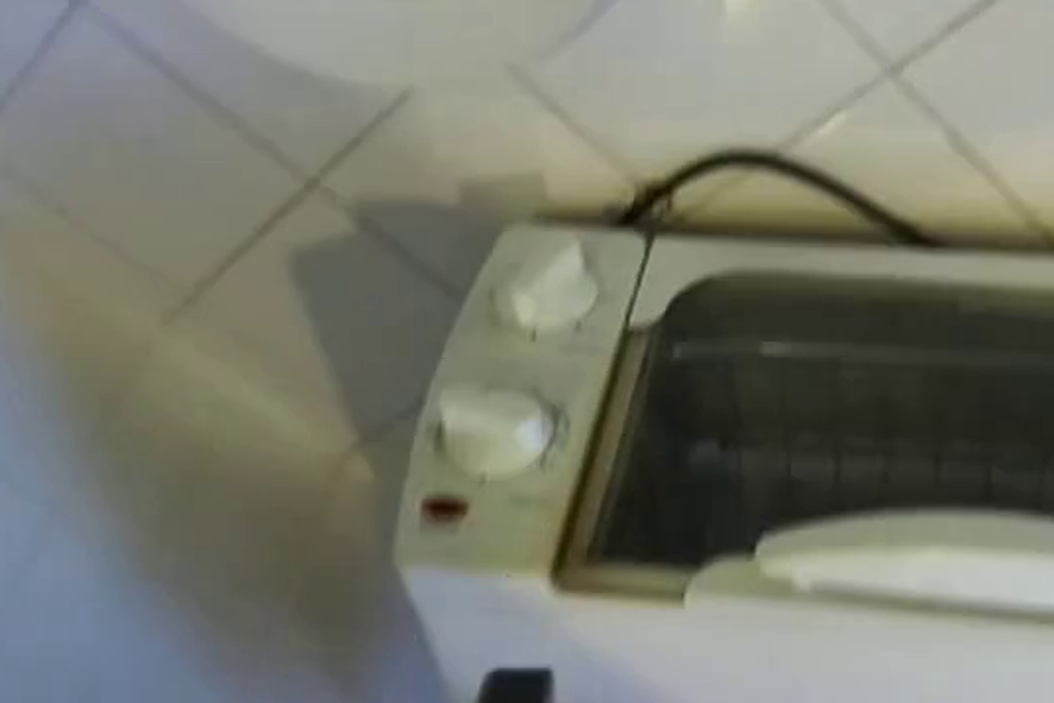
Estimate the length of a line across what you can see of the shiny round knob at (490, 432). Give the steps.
Physical size ≈ 3.9 cm
Endpoints: (438, 432), (554, 432)
Apparent size = 554 - 438 = 116 px
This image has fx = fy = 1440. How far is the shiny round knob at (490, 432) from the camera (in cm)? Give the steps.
Depth = focal length * physical size / apparent size = 1440 * 3.9 / 116 = 48.4 cm
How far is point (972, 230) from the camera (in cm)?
56.2
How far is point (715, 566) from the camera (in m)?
0.450
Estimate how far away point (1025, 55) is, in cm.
50.1
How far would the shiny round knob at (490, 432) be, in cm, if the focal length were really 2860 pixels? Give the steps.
Depth = focal length * physical size / apparent size = 2860 * 3.9 / 116 = 96.2 cm
